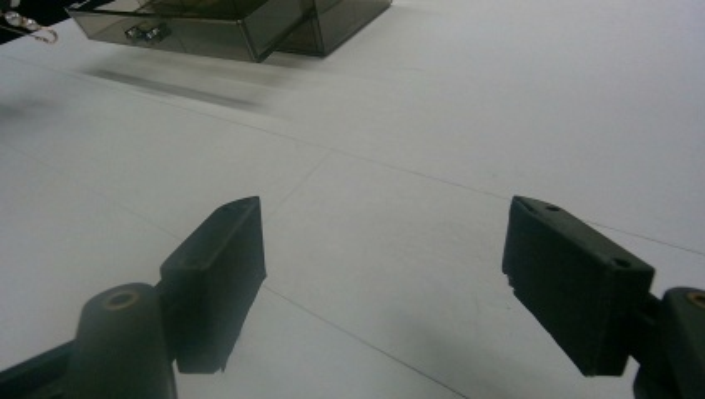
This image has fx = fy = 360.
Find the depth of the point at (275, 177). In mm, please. 210
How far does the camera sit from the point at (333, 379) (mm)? 128
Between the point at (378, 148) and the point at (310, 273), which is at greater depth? point at (378, 148)
